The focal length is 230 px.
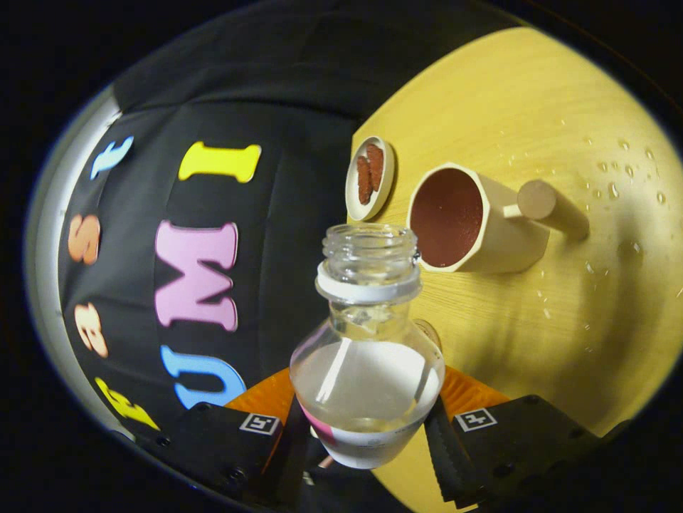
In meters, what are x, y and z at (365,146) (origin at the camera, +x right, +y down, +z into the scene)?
(0.055, -0.334, 0.551)

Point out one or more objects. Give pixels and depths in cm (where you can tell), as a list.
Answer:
- cup (469,221): 18.9 cm
- coaster (369,178): 49.0 cm
- bottle (366,377): 7.4 cm
- yellow table (547,106)

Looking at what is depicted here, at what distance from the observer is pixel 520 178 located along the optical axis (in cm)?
18.0

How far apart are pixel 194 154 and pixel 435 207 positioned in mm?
875

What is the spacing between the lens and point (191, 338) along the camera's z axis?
0.597m

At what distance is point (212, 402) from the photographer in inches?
22.57

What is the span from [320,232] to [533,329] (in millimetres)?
660

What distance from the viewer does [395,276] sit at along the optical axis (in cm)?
7.4

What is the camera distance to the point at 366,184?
0.496 m

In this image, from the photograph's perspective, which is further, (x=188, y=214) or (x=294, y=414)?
(x=188, y=214)

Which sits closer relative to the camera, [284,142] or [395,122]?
[395,122]

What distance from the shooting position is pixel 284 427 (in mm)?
68

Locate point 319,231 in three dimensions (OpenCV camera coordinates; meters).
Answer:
(-0.073, -0.093, 0.741)

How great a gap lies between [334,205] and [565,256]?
696 millimetres

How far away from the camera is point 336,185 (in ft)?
2.546

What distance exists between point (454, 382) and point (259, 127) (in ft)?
3.207

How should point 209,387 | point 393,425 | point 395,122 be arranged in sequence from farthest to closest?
point 209,387, point 395,122, point 393,425

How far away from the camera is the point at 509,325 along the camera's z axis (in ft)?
0.608
